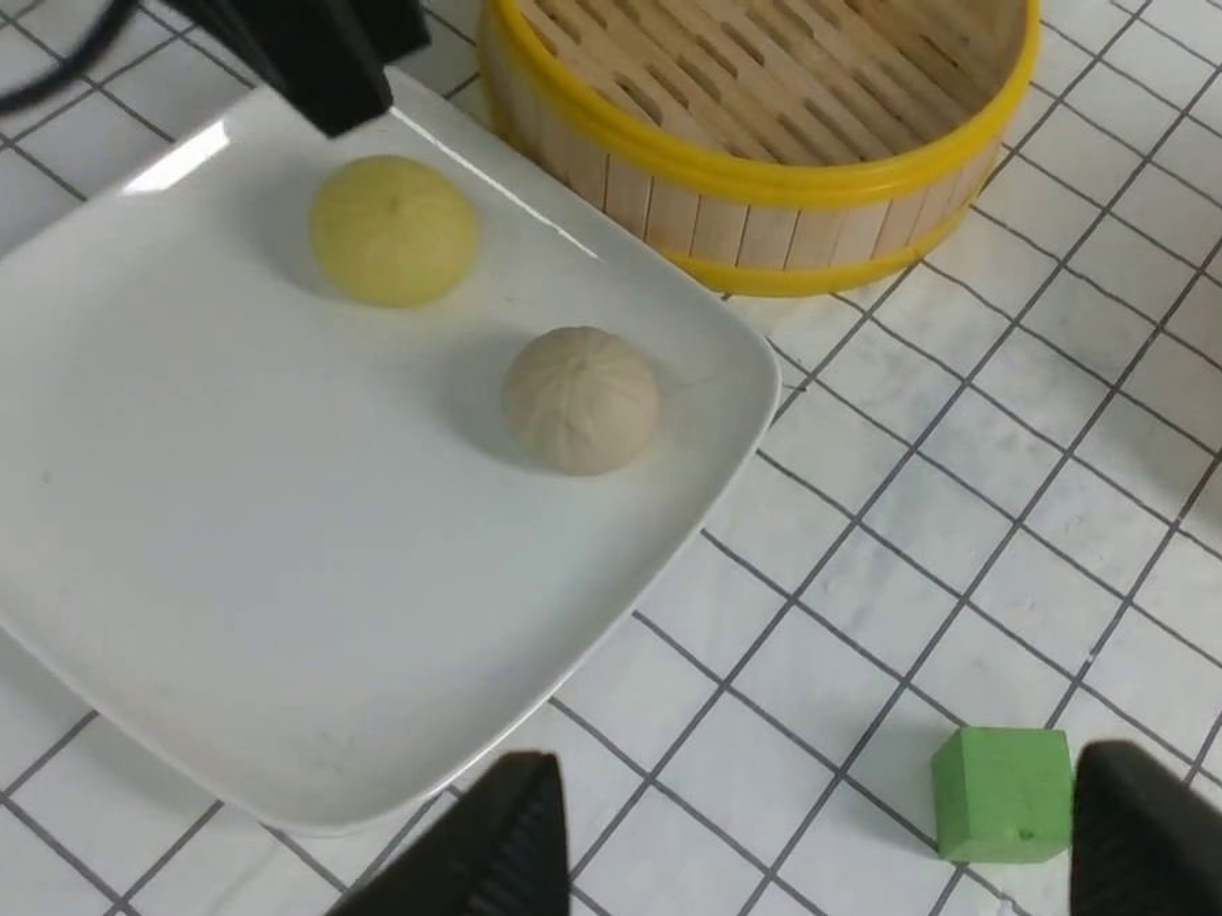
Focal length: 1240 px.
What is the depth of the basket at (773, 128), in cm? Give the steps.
Actual size ≈ 18.5 cm
Edges: (516, 147), (998, 147)
Size in pixels = 998 - 516 = 482 px
Distance = focal length · actual size / size in pixels = 1240 · 18.5 / 482 = 47.6 cm
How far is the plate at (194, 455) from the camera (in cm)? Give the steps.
Actual size ≈ 24.3 cm
Edges: (68, 683), (528, 163)
Size in pixels = √((528 - 68)² + (683 - 163)²) = 694 px
Distance = focal length · actual size / size in pixels = 1240 · 24.3 / 694 = 43.4 cm
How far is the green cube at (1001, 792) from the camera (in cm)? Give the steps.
Actual size ≈ 4.1 cm
Edges: (1001, 728), (1001, 861)
Size in pixels = 861 - 728 = 133 px
Distance = focal length · actual size / size in pixels = 1240 · 4.1 / 133 = 38.2 cm
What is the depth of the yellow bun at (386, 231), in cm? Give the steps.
Actual size ≈ 5.6 cm
Edges: (310, 231), (477, 231)
Size in pixels = 477 - 310 = 167 px
Distance = focal length · actual size / size in pixels = 1240 · 5.6 / 167 = 41.6 cm
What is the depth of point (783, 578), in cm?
43.6
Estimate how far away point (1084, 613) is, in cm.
44.9
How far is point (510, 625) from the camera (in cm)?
40.8
